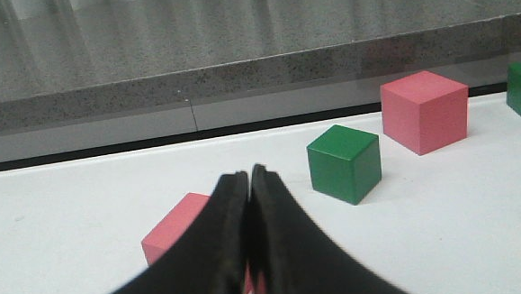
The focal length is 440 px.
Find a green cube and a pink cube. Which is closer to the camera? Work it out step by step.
Green cube: pixel (344, 160), depth ~ 38.8 cm
Pink cube: pixel (424, 105), depth ~ 43.3 cm
Depths: 38.8 < 43.3
Closer: green cube
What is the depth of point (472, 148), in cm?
44.9
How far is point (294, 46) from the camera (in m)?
0.54
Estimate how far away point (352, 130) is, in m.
0.43
